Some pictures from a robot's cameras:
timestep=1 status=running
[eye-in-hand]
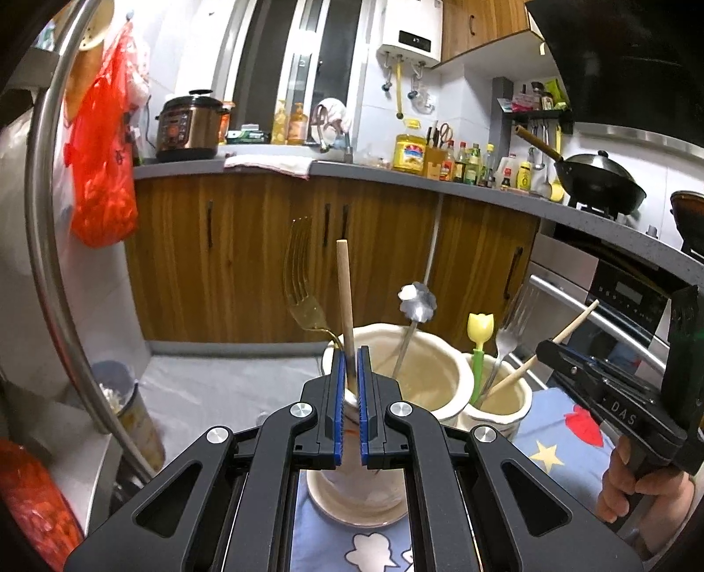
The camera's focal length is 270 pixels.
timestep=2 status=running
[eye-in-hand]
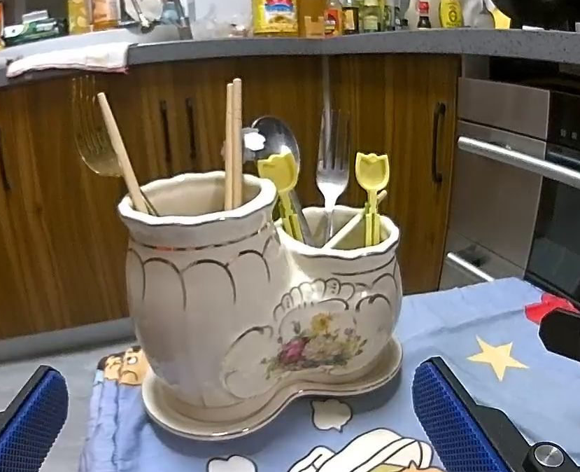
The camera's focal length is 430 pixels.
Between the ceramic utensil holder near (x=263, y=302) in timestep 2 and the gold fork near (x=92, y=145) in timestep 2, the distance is 13.4 centimeters.
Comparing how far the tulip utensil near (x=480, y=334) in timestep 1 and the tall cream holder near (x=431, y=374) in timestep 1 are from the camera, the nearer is the tall cream holder.
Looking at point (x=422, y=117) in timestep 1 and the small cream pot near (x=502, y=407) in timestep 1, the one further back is point (x=422, y=117) in timestep 1.
